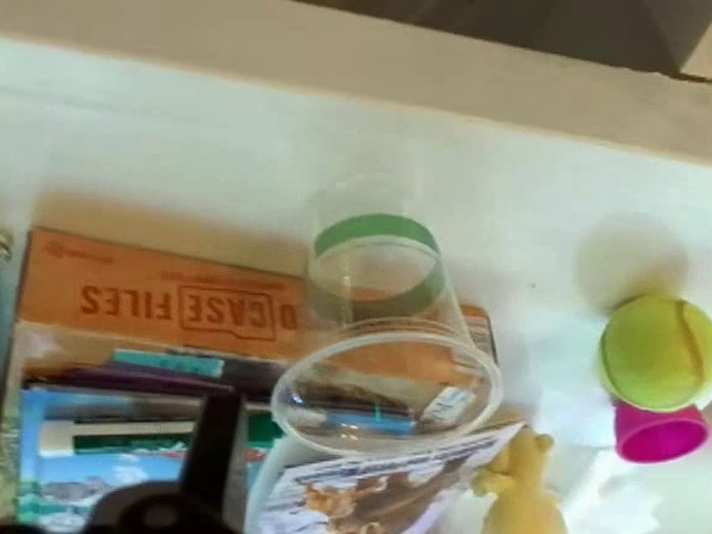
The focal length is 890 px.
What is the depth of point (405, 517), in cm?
58.1
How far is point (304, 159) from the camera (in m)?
0.40
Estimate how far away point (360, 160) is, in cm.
40.2
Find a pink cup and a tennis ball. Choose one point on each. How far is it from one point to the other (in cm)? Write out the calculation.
Pink cup: pixel (655, 435), depth ≈ 56.4 cm
Tennis ball: pixel (661, 344), depth ≈ 46.2 cm
Gap in the image plane ≈ 7.1 cm
Depth gap = 56.4 - 46.2 = 10.2 cm
Straight-line distance = √(gap in the image plane² + depth gap²) = √(7.1² + 10.2²) = 12.4 cm
